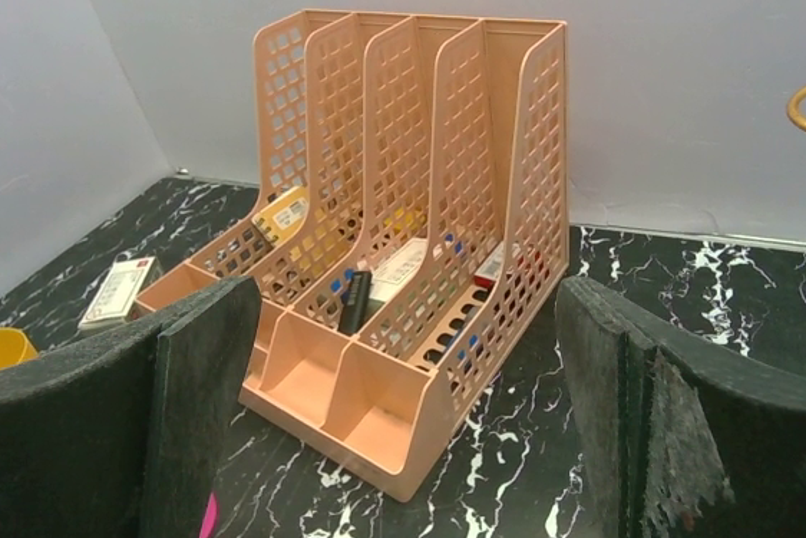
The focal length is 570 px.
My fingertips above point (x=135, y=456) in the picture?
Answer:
Yes.
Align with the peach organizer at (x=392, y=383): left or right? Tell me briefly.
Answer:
From what I can see, left.
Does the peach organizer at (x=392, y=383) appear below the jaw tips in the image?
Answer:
Yes.
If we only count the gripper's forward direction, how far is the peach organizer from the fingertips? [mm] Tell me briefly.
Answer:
114 mm in the pointing direction.
